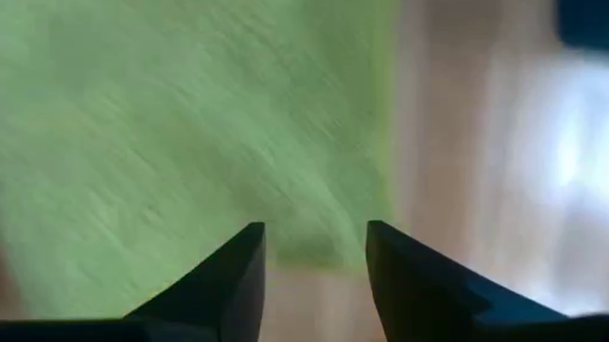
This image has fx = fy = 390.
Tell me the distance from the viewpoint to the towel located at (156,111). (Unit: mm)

145 mm.

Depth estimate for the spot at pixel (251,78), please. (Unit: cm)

15.1 cm.

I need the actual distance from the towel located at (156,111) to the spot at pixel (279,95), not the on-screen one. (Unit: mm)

48 mm.

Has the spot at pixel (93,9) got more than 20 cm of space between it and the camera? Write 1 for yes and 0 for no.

0

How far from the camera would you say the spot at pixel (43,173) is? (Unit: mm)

140 mm.

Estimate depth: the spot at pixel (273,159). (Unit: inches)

6.4 in.

